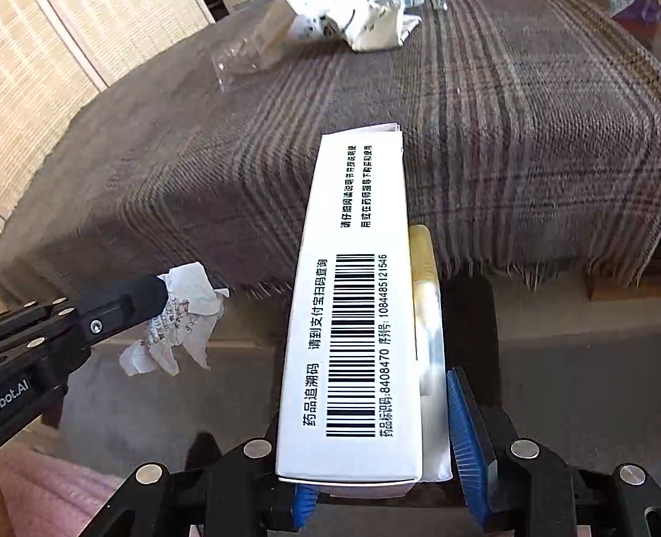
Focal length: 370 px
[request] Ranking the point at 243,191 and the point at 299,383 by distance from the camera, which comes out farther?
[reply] point at 243,191
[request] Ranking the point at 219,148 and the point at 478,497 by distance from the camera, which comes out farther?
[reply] point at 219,148
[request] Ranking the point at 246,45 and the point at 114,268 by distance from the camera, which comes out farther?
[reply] point at 114,268
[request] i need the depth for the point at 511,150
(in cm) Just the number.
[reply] 16.8
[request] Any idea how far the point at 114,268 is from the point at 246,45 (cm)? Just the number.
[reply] 24.5
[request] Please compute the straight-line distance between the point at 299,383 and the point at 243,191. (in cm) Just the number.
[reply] 18.2
